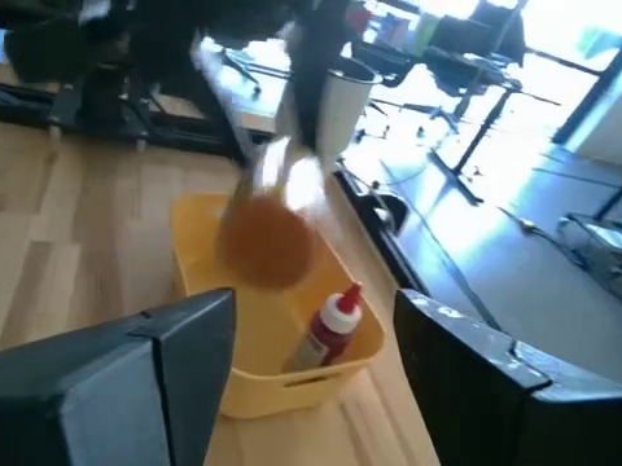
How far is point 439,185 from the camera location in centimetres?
310.1

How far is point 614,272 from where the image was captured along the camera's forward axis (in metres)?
2.80

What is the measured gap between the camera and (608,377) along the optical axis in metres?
2.00

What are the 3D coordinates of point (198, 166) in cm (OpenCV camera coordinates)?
(-15.9, -9.4, 58.3)

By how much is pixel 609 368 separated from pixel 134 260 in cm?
235.8

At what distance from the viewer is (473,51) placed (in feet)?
8.75

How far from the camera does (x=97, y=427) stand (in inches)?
1.59

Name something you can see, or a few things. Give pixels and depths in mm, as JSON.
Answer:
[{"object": "small red bottle", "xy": [331, 324], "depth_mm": 310}]

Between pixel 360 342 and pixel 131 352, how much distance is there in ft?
0.98

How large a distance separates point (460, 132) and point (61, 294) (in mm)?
3778

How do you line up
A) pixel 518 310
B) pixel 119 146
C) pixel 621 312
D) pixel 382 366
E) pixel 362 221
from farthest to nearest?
pixel 621 312 → pixel 518 310 → pixel 362 221 → pixel 119 146 → pixel 382 366

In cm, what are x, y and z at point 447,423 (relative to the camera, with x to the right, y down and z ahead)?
(2.6, 3.6, 8.1)

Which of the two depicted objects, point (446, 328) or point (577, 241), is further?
point (577, 241)

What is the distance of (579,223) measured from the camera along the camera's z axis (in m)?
3.05

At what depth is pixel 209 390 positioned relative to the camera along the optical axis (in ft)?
0.26

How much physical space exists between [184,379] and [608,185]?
5152mm

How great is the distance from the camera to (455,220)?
2.73 m

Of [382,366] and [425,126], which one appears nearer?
[382,366]
